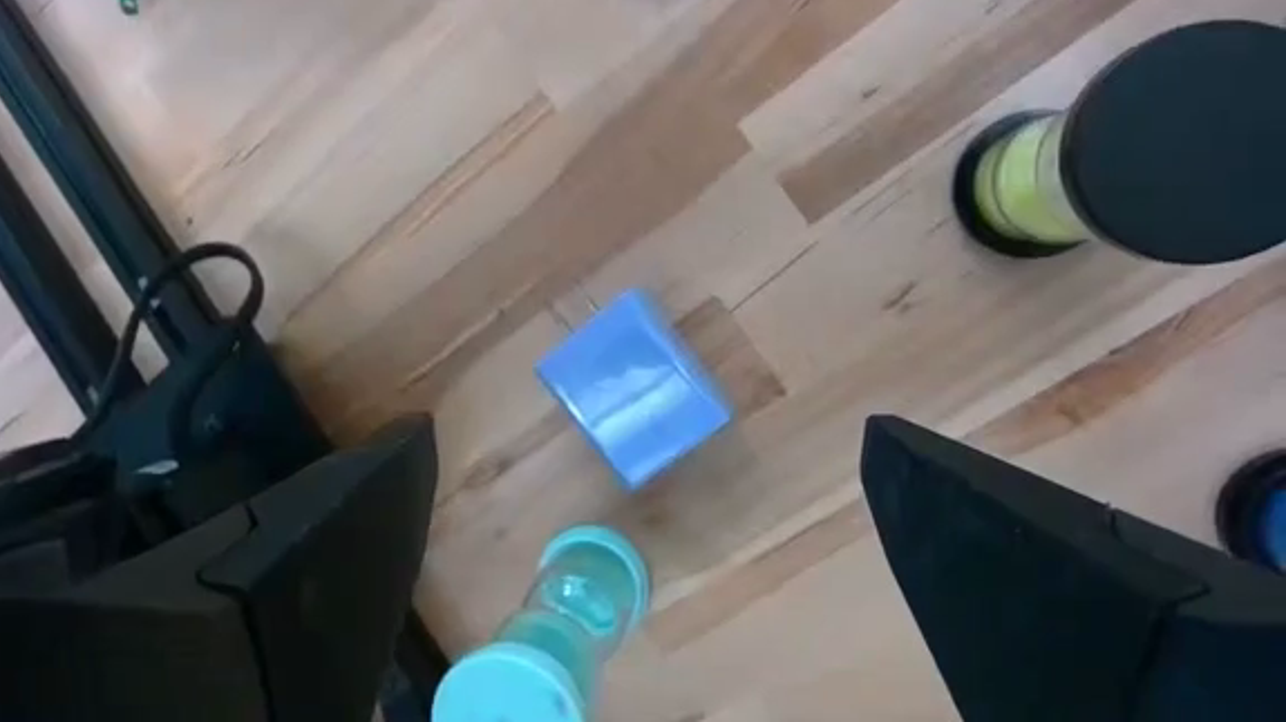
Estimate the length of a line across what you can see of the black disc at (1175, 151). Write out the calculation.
Physical size: about 4.4 cm
Opposite edges: (1175, 30), (1175, 262)
Size in the image = 262 - 30 = 232 px
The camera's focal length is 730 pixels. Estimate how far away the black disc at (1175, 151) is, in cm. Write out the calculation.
Distance from the camera = focal length * physical size / size in the image = 730 * 4.4 / 232 = 13.8 cm
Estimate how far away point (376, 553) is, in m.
0.084
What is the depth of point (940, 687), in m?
0.254
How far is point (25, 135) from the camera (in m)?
0.314
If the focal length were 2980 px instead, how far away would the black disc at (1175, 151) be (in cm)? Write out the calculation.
Distance from the camera = focal length * physical size / size in the image = 2980 * 4.4 / 232 = 56.5 cm
